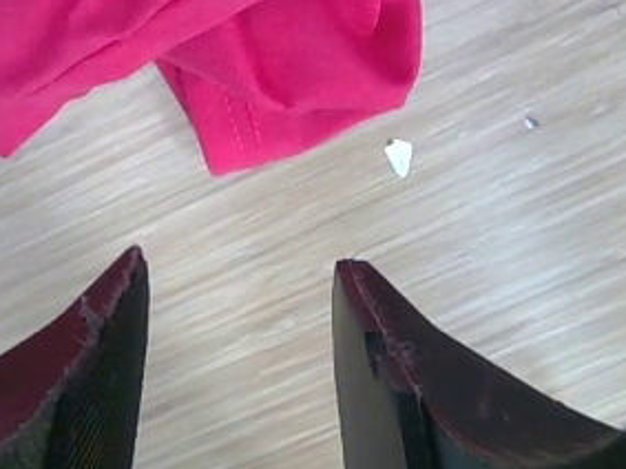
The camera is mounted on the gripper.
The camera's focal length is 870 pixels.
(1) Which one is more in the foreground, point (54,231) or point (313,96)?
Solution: point (313,96)
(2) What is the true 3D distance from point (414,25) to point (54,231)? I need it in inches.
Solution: 5.7
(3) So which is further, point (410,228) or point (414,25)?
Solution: point (410,228)
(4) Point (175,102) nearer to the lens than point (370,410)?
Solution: No
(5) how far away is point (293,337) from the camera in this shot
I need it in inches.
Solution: 13.9
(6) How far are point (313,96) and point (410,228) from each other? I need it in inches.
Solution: 4.0
